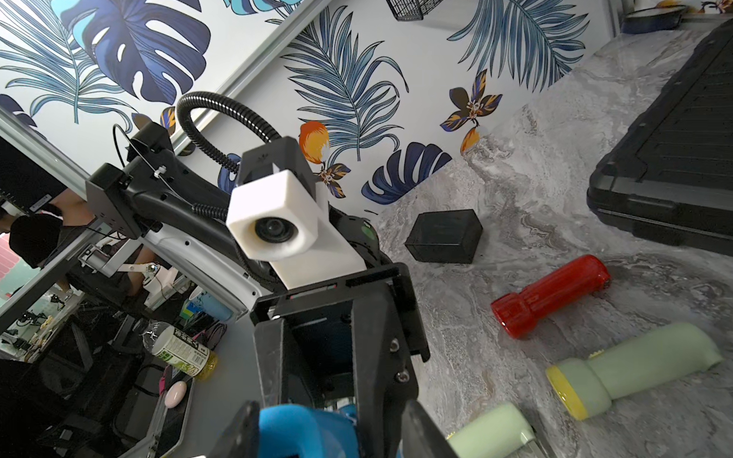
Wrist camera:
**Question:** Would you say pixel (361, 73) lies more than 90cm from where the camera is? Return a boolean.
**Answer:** False

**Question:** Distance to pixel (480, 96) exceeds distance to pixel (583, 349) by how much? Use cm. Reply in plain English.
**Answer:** Roughly 38.6cm farther from the camera.

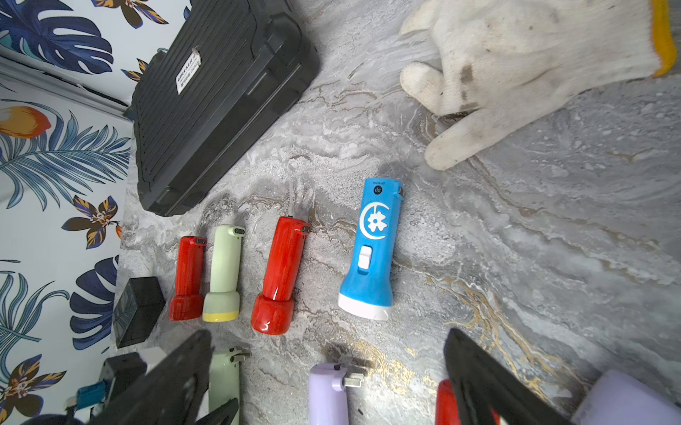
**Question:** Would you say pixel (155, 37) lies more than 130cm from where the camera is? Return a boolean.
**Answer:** False

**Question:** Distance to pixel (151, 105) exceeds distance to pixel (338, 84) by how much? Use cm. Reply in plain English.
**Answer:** Roughly 12.5cm farther from the camera.

